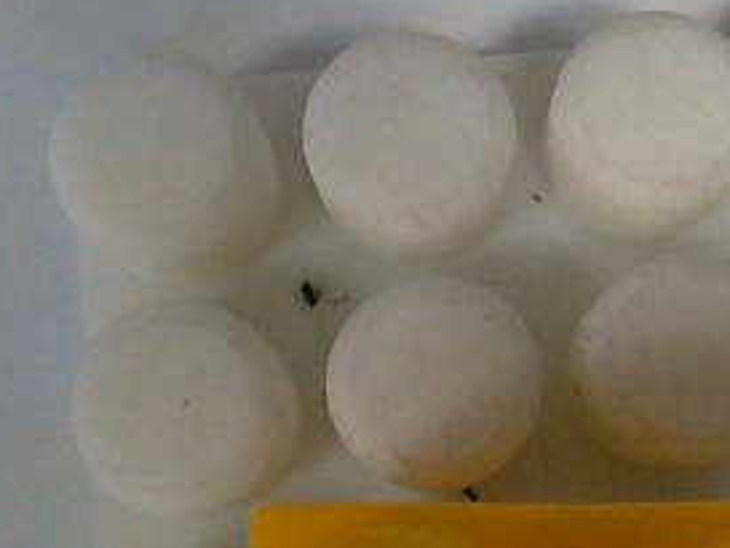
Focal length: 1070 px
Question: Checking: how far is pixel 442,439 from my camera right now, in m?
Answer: 0.130 metres

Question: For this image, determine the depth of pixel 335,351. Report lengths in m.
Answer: 0.135 metres

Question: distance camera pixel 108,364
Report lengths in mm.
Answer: 137 millimetres

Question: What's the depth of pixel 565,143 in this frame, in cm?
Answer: 14.0 centimetres

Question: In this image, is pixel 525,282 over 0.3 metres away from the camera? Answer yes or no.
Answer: no

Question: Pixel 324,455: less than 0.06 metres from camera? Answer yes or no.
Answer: no

